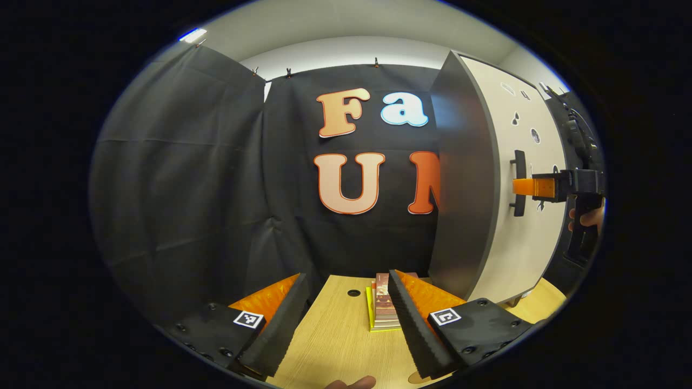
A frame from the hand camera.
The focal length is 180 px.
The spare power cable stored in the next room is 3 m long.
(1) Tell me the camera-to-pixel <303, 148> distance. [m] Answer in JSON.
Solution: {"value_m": 0.82}
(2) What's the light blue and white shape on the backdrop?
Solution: A letter a
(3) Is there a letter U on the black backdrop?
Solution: Yes, there's a U on the backdrop.
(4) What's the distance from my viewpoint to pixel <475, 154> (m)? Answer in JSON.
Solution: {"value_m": 0.32}
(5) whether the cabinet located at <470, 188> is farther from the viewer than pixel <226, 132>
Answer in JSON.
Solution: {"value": false}
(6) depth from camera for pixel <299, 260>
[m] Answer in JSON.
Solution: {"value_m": 0.86}
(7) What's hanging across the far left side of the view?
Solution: It's a black cloth, hung like a curtain.
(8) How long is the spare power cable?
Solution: 3 m
